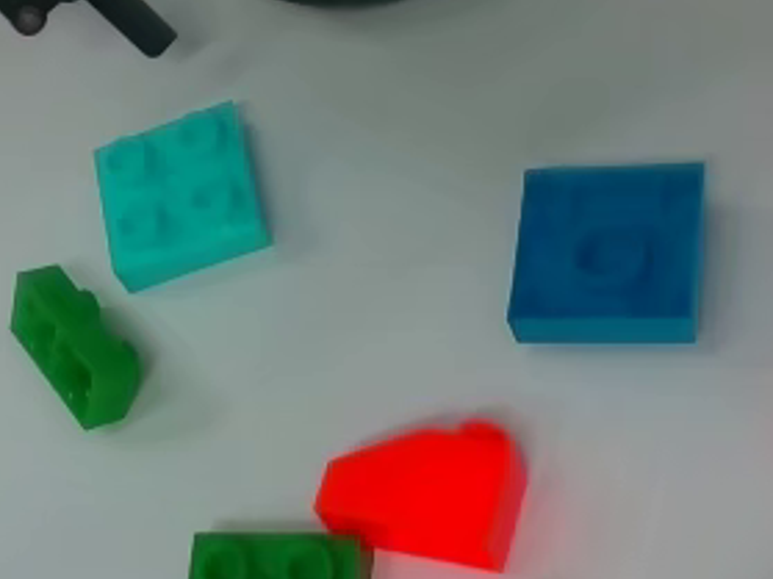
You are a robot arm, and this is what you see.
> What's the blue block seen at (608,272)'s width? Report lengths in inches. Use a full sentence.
The physical width of the blue block seen at (608,272) comes out to 1.2 inches.
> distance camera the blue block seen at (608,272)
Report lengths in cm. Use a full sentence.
The camera is separated from the blue block seen at (608,272) by 29.8 centimeters.
